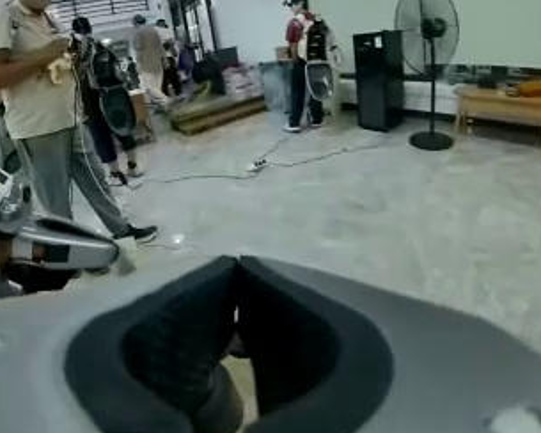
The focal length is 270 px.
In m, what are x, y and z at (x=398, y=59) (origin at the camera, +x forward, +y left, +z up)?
(2.408, -1.428, 1.562)

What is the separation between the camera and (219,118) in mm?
3812

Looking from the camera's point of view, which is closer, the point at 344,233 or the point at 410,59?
the point at 344,233

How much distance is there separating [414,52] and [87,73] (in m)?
3.055

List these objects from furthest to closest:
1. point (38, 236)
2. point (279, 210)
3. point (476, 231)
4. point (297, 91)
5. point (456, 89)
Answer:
1. point (297, 91)
2. point (456, 89)
3. point (279, 210)
4. point (476, 231)
5. point (38, 236)

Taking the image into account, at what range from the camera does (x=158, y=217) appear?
1.960m

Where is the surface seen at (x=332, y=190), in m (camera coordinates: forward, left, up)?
(1.982, -0.455, 0.175)

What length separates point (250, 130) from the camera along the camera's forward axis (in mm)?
3400

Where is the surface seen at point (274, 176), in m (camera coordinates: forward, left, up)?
(2.286, -0.033, 0.332)

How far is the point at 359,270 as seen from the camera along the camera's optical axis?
4.495ft

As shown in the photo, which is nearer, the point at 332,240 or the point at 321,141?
the point at 332,240

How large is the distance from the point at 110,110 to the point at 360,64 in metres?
2.566

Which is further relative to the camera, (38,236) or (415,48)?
(415,48)

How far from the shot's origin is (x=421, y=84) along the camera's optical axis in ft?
9.347

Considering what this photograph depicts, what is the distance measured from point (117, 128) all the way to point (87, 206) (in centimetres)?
78.9

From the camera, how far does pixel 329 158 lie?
2.419 meters

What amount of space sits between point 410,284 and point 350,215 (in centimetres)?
60.1

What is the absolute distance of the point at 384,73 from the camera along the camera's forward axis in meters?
2.358

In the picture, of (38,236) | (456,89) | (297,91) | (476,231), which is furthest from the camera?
(297,91)

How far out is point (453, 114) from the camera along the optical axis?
2.650 metres

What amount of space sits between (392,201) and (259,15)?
418.7 centimetres

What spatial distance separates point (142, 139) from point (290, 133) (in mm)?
2216

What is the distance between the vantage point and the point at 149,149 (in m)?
3.256
